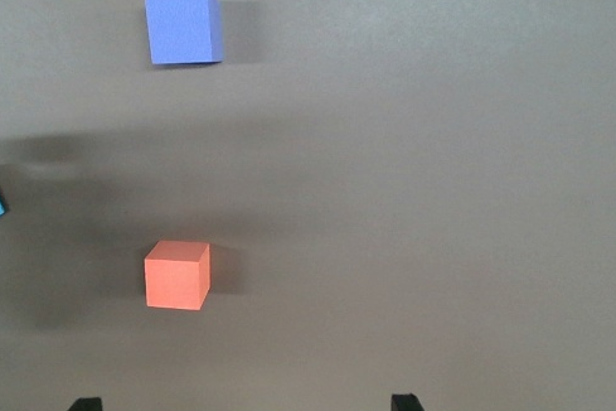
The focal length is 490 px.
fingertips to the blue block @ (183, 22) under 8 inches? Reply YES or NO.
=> NO
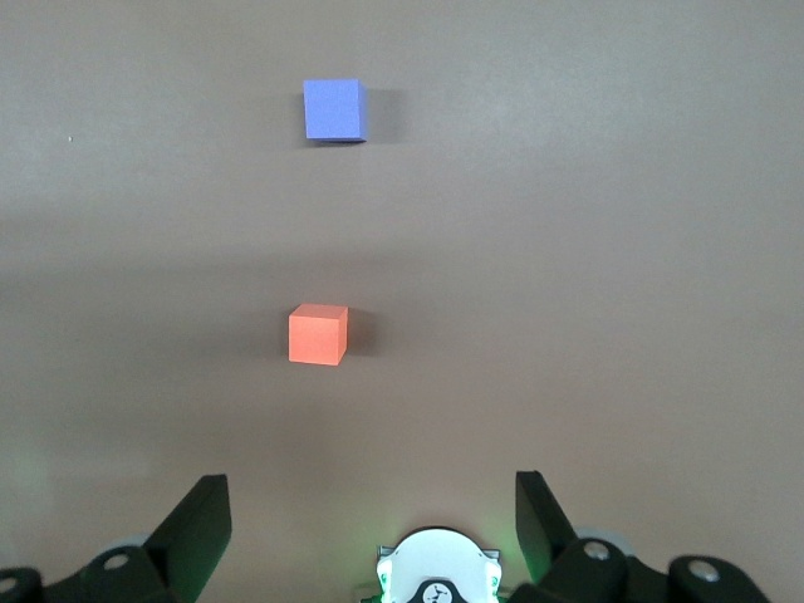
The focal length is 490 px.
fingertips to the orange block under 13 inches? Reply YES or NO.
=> NO
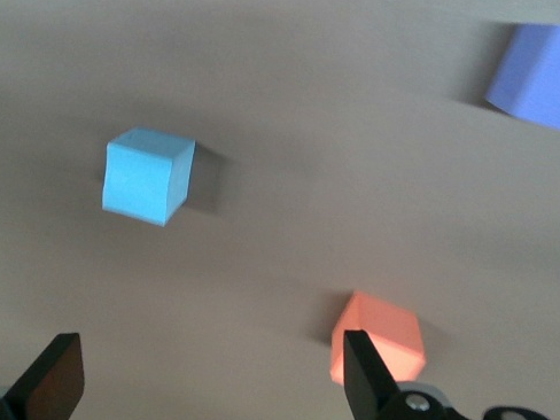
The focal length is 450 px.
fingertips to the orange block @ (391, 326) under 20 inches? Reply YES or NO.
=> YES
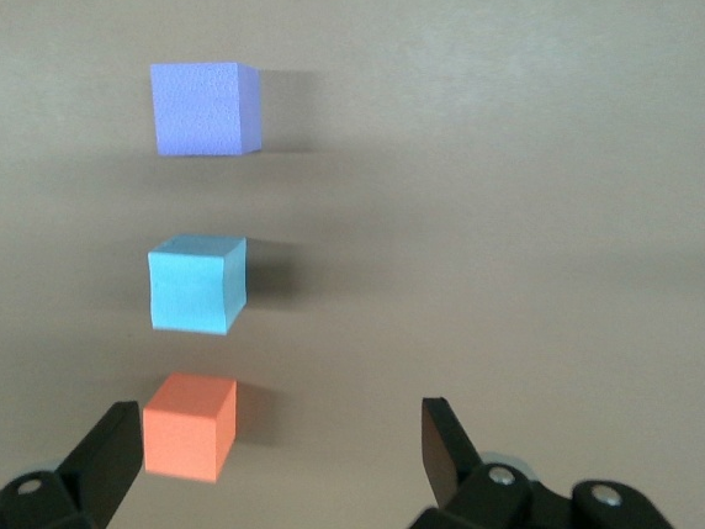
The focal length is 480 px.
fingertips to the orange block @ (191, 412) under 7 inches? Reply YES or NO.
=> NO
